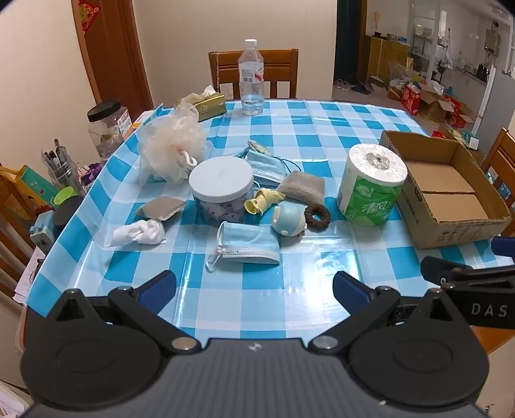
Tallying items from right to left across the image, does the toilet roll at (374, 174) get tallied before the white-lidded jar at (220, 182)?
yes
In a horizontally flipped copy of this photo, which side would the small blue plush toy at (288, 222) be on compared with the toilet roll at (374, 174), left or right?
right
